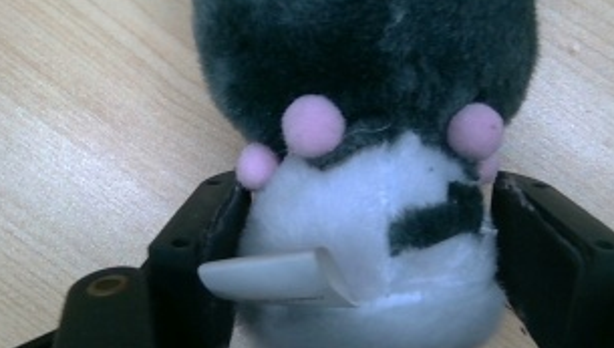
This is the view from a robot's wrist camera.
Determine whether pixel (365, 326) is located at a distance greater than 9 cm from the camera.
no

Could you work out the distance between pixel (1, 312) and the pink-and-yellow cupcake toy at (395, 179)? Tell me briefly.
I don't see any pink-and-yellow cupcake toy in this image.

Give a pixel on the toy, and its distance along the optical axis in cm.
(373, 176), 6.3 cm

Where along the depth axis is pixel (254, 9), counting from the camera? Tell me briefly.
Pixel (254, 9) sits 6.6 cm from the camera.

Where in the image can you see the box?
The camera can't see the box from here.

